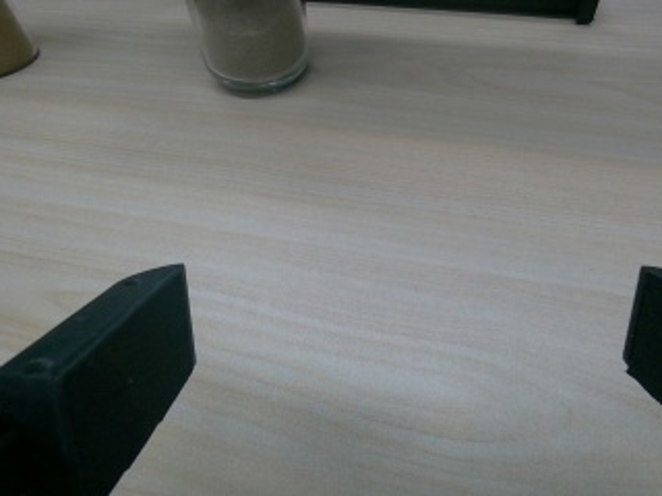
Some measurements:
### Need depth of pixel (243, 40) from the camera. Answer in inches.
Somewhere near 8.7 inches.

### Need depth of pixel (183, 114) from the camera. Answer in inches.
Somewhere near 9.4 inches.

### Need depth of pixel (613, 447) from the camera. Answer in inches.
Somewhere near 4.4 inches.

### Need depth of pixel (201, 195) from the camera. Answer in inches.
Somewhere near 7.7 inches.

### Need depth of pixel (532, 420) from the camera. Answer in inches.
Somewhere near 4.7 inches.

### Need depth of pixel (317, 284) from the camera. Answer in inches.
Somewhere near 6.2 inches.

